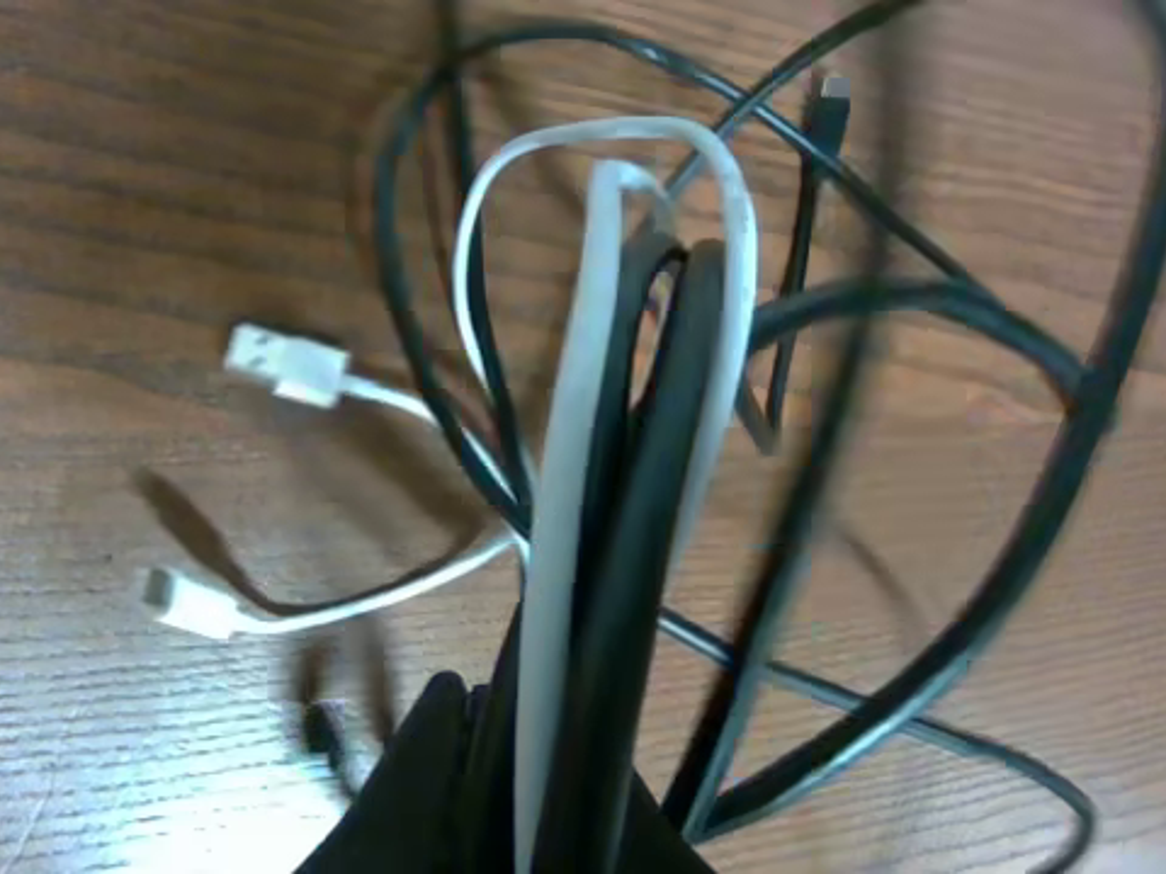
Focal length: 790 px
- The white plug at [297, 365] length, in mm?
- Maybe 27 mm.
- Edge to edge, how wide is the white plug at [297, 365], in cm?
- roughly 1.5 cm
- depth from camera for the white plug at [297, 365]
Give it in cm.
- Around 18.9 cm.
